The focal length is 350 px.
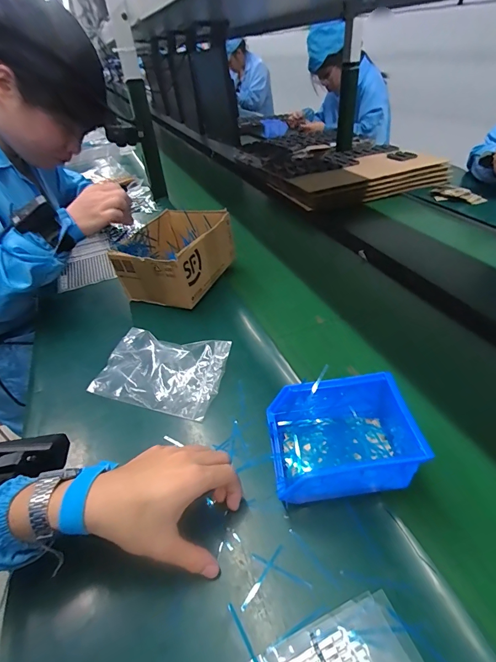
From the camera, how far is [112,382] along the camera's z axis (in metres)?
0.513

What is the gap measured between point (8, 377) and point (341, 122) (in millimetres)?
1293

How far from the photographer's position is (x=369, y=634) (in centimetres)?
26.3

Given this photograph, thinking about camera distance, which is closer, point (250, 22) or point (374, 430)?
point (374, 430)

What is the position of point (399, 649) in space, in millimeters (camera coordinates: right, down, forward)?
(116, 243, 254)

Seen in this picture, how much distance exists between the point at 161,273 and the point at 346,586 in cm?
49.9

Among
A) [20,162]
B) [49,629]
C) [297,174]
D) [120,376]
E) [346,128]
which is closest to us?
[49,629]

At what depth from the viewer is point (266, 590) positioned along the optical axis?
29.7cm

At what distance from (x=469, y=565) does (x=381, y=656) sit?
0.453 ft

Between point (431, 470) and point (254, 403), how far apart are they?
23.1cm

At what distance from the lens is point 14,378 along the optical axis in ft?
2.581

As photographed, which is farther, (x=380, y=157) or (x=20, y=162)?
(x=380, y=157)

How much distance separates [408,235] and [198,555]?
96.4cm

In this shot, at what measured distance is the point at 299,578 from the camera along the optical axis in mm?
301

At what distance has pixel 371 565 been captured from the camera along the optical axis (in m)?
0.299

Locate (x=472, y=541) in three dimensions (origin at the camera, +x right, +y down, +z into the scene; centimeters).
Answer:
(22.9, 21.5, 34.0)

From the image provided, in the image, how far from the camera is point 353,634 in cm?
26.5

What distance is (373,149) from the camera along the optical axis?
118.1cm

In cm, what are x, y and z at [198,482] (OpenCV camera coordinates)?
(-4.3, 13.6, 30.9)

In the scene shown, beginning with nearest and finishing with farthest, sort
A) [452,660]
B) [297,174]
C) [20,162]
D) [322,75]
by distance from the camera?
[452,660], [20,162], [297,174], [322,75]

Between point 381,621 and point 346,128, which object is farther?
point 346,128

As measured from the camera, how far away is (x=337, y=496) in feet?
1.112

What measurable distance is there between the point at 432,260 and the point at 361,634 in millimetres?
933
